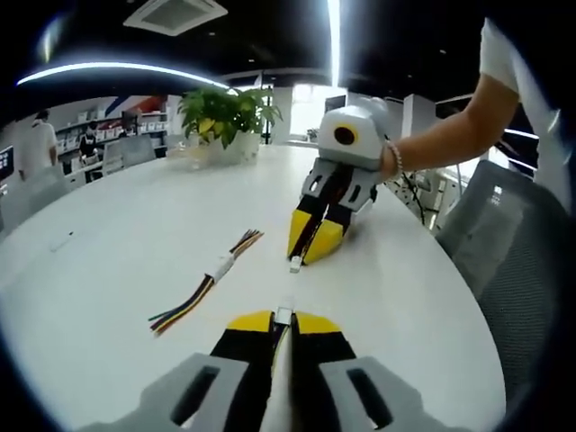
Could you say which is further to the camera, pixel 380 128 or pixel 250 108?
pixel 250 108

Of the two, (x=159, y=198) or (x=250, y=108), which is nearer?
(x=159, y=198)

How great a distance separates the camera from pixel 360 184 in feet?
0.65

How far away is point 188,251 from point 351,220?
172mm

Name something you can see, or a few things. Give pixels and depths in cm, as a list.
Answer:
- small plug [295,263]: 17.7 cm
- potted plant [225,122]: 52.7 cm
- bench [135,233]: 19.9 cm

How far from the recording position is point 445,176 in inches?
100.78

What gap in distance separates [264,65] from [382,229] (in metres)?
5.39

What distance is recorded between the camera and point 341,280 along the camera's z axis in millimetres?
161

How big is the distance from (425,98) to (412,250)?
5447mm

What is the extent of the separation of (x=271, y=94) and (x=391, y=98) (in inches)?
220.47

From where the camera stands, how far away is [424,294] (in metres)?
0.14

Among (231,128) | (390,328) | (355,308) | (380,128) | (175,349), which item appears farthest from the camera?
(231,128)

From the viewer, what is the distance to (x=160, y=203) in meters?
0.30

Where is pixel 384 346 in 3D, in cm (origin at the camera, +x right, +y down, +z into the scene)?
(6.8, 8.4, 9.8)

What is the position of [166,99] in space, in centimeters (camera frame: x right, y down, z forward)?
(-388.7, -406.4, 430.8)

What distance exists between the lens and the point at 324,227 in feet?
0.59

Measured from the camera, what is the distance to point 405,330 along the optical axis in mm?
106

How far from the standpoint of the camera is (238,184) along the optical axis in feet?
1.37
